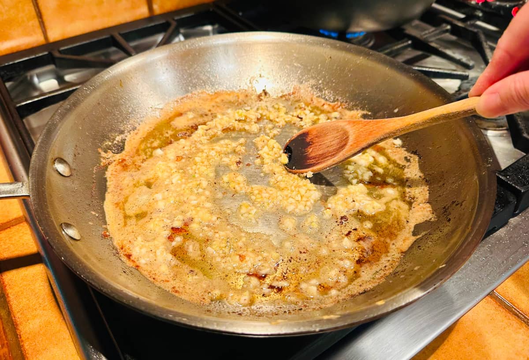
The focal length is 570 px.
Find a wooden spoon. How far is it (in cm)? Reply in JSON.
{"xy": [360, 135], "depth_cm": 36.6}
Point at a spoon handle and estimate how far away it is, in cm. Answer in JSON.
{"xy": [437, 115], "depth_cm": 33.2}
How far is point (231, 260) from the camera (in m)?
0.34
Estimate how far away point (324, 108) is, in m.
0.44
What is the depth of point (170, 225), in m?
0.36
